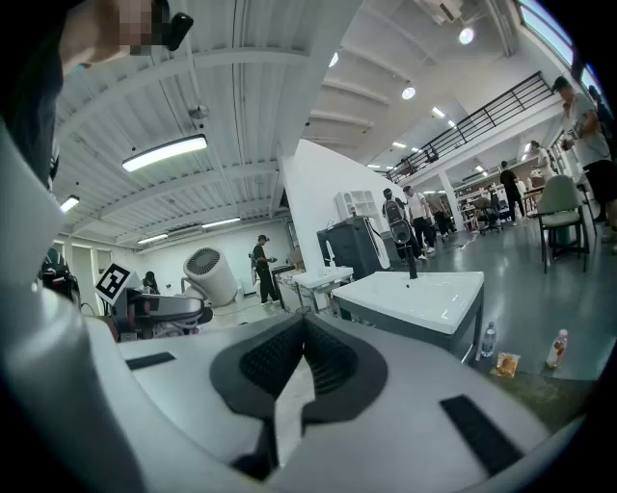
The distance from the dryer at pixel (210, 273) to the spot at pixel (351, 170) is 4.2 m.
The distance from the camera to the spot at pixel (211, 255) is 0.2 m.
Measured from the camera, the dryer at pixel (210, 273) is 0.2 m away.
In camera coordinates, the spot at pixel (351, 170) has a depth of 3.6 m.
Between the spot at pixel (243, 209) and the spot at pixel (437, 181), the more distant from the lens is the spot at pixel (437, 181).
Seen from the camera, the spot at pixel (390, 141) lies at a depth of 5.4 m.
